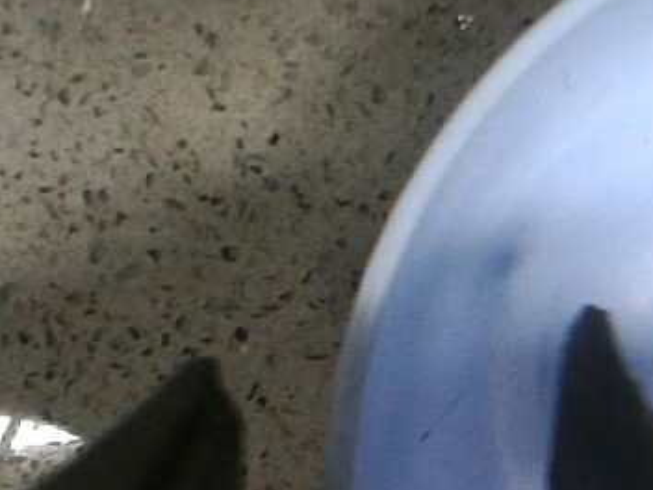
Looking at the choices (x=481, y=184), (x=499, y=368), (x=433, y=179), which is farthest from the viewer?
(x=499, y=368)

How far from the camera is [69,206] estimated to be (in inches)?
5.81

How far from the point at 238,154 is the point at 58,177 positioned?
2.8cm

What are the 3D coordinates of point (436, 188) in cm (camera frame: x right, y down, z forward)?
(1.2, -0.6, 9.6)

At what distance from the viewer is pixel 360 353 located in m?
0.097

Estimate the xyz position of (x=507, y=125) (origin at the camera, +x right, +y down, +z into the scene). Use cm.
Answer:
(2.1, -1.4, 10.6)

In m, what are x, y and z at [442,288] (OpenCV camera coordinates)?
(0.016, 0.006, 0.122)

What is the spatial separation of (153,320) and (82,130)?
1.25 inches

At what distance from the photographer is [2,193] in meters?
0.147

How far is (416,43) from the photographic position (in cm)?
14.9

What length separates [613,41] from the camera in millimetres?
110

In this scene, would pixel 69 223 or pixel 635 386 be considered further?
pixel 69 223

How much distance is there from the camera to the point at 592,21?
3.82 inches

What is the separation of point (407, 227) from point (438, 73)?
0.202ft

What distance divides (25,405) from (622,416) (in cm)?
9.4

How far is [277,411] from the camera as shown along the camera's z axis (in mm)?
152

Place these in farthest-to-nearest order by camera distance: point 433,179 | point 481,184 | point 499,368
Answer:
point 499,368 → point 481,184 → point 433,179

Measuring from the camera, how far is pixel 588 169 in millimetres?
132

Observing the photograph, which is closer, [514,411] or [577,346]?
[577,346]

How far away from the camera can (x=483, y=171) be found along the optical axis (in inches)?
4.41

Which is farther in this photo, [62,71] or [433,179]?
[62,71]

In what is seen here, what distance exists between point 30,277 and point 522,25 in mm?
89

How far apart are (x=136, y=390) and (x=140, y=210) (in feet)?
0.094
